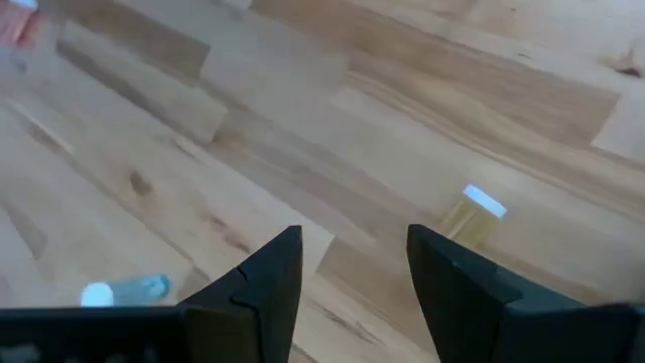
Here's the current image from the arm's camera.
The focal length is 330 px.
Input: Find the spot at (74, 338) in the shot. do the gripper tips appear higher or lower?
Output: higher
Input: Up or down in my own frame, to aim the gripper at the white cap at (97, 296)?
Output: down
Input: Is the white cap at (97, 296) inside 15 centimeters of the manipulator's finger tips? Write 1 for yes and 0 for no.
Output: 0
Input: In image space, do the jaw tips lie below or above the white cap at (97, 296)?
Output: above
